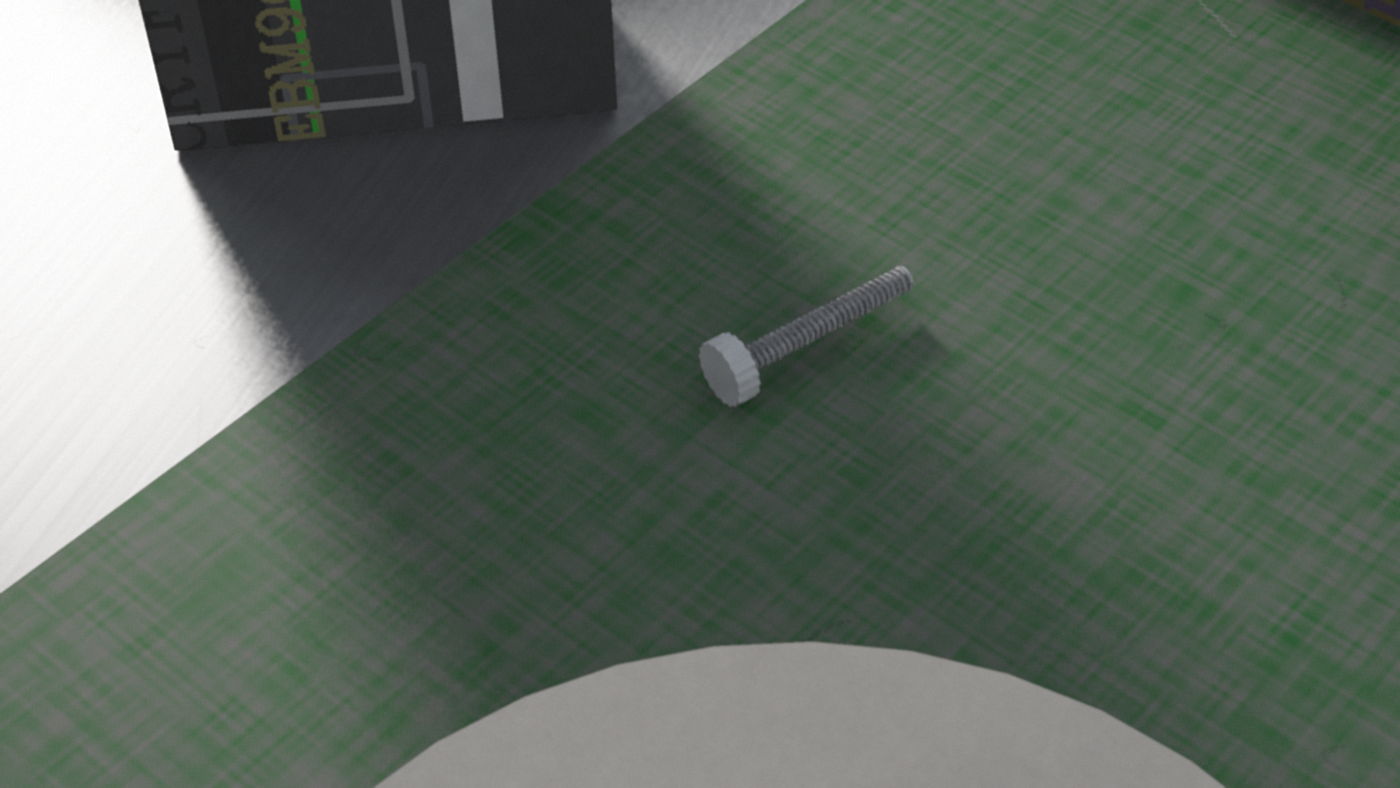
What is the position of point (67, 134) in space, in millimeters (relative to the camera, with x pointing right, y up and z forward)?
(-98, 40, 358)

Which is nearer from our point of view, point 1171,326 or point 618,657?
point 618,657

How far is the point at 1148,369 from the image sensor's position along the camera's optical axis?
319mm

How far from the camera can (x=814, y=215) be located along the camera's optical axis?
1.122ft

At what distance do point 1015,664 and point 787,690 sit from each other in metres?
0.07

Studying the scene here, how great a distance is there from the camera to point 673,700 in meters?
0.22

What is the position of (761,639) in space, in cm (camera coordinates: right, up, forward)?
(0.8, -3.1, 28.9)

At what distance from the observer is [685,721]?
222mm

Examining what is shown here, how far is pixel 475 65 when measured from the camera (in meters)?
0.35

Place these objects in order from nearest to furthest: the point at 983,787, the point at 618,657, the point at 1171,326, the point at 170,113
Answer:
the point at 983,787
the point at 618,657
the point at 1171,326
the point at 170,113

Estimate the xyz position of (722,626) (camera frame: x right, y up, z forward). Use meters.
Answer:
(0.003, -0.029, 0.290)

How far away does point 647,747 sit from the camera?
22.0 cm

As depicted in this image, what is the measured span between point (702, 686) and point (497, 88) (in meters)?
0.15

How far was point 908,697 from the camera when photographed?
0.733 feet

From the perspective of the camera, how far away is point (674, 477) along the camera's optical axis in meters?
0.31

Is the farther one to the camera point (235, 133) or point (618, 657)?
point (235, 133)

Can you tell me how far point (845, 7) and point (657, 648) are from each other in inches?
5.22

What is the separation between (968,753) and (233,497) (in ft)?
0.41

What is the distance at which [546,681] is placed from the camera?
0.28 m

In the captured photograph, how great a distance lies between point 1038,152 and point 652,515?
0.09 m

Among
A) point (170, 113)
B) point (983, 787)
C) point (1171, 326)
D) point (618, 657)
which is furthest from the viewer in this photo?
point (170, 113)

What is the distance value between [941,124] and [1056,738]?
0.508 ft
